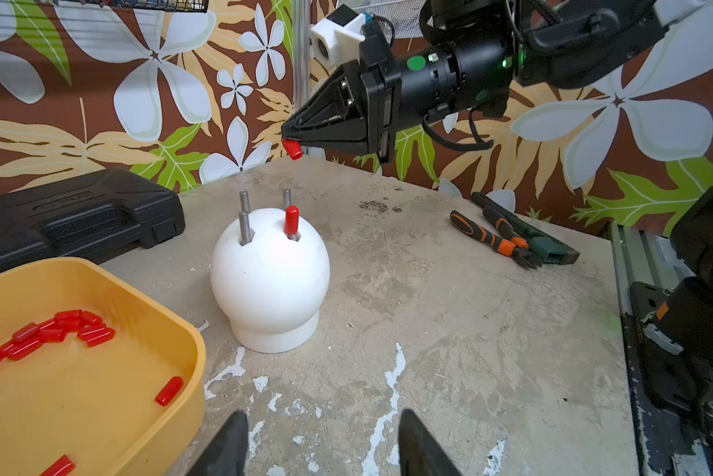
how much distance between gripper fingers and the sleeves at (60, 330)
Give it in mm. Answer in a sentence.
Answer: Distance is 332 millimetres.
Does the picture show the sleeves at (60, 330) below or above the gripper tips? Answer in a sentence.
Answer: The sleeves at (60, 330) appears above the gripper tips in the picture.
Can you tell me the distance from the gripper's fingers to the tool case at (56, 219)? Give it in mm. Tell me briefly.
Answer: Looks like 434 millimetres.
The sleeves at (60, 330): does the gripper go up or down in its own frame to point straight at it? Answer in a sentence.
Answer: The gripper should go down.
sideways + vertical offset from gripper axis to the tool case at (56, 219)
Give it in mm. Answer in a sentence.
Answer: Shift 328 millimetres left and 35 millimetres down.
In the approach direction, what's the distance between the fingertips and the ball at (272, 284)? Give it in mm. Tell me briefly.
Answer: 156 millimetres more.
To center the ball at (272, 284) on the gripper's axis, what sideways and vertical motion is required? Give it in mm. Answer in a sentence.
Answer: Move the gripper 46 millimetres left and 45 millimetres down.
